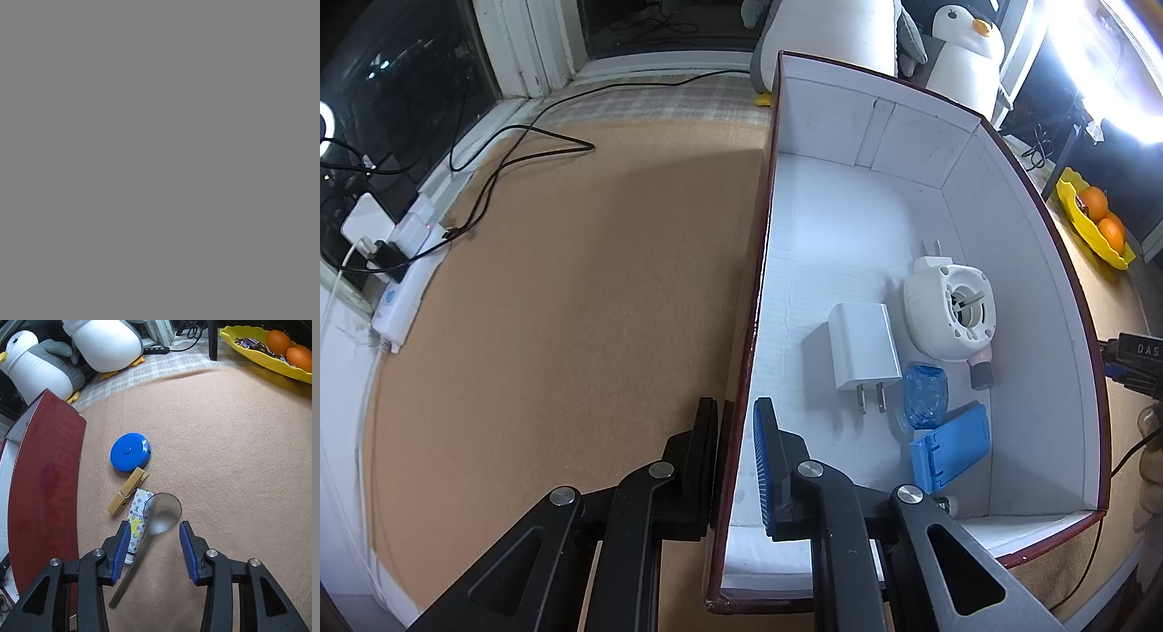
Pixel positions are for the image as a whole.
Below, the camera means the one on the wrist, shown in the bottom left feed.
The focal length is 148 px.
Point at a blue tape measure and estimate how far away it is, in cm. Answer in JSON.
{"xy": [130, 456], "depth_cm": 16.5}
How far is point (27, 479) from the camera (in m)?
0.12
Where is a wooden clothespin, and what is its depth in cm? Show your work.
Position in the image: (127, 492)
Edges: (110, 514), (143, 469)
Size in the image = sqrt((143 - 110)^2 + (514 - 469)^2) = 56 px
True size ≈ 6.1 cm
Depth = focal length * true size / size in the image = 148 * 6.1 / 56 = 16.1 cm
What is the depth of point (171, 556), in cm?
13.9
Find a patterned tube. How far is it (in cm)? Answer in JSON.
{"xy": [137, 521], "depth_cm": 14.9}
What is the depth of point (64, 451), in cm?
17.6
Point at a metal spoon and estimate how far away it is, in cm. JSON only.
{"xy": [154, 526], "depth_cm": 14.4}
